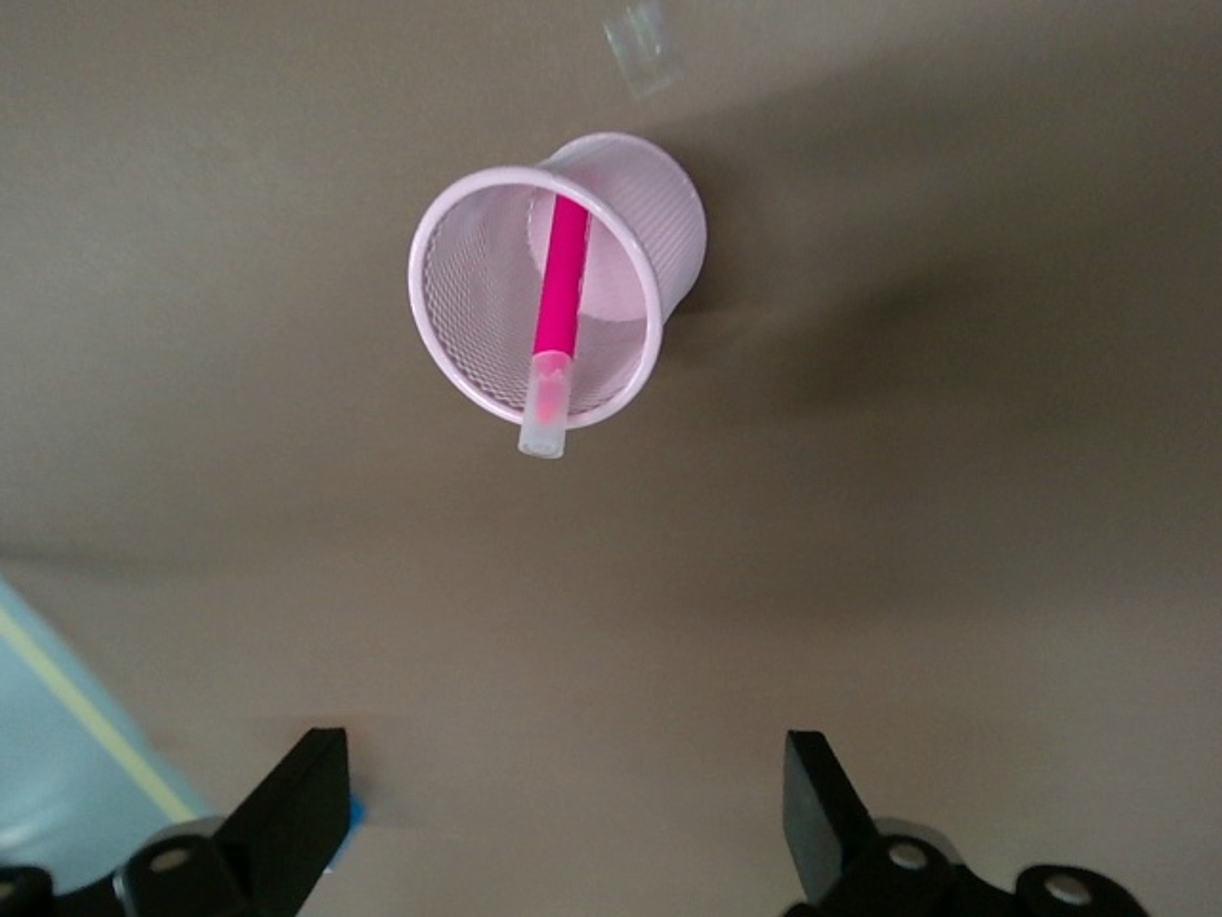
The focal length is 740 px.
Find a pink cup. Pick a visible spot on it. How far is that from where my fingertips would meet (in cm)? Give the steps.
Where the fingertips would meet: at (570, 746), depth ≈ 16.4 cm
Pink cup: at (627, 235), depth ≈ 21.4 cm
Ahead = object depth - fingertip depth = 21.4 - 16.4 = 5.0 cm
Right of the fingertips ≈ 1.3 cm
Down from the fingertips ≈ -12.9 cm
Total distance = √(ahead² + right² + down²) = √(5.0² + 1.3² + (-12.9)²) = 13.9 cm
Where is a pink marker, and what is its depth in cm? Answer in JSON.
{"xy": [562, 297], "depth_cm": 26.4}
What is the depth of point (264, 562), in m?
0.520
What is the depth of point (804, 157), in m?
0.281
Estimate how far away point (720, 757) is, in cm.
48.4
